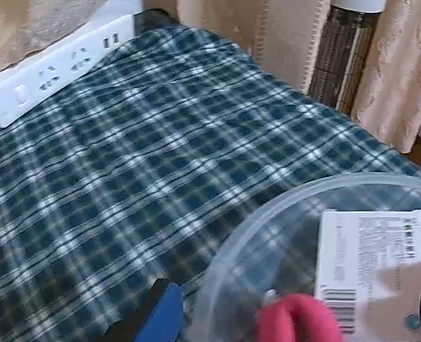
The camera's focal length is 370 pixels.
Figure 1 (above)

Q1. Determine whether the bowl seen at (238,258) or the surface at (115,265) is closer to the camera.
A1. bowl seen at (238,258)

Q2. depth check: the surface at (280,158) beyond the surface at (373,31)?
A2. No.

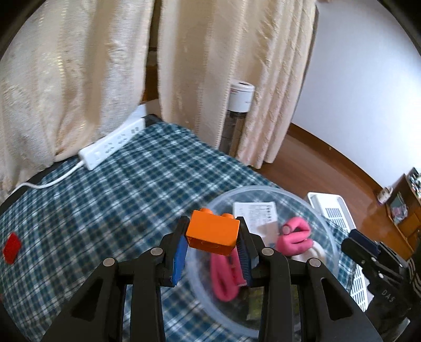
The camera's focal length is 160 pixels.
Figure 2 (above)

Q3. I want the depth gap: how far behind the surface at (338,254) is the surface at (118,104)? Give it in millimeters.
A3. 54

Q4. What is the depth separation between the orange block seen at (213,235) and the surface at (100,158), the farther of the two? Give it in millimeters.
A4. 195

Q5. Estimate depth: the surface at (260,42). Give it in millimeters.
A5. 503

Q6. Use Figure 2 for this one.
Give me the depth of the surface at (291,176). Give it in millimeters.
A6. 1498

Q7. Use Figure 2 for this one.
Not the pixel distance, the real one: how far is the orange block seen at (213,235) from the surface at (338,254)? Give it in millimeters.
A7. 266

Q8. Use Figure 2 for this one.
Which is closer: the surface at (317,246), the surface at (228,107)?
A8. surface at (317,246)

